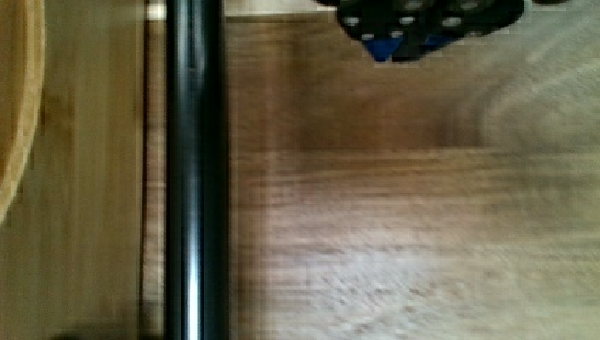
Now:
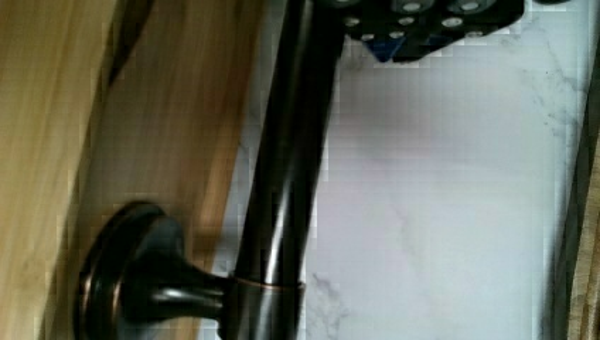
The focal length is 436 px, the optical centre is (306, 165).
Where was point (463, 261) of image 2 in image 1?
out of view
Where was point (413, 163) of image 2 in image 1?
out of view
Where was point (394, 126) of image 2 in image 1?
out of view
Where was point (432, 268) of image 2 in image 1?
out of view
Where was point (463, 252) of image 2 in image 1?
out of view
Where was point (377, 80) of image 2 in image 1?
out of view
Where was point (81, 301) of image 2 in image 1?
out of view
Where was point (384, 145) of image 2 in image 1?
out of view
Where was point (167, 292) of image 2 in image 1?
out of view
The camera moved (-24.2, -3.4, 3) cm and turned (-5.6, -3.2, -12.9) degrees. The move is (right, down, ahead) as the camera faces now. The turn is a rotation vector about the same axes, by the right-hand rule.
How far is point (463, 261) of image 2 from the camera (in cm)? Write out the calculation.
In image 1: out of view, so can't triangulate
Depth by eye ≈ 20.6 cm
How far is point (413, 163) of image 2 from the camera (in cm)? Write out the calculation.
In image 1: out of view, so can't triangulate
Depth by eye ≈ 21.4 cm
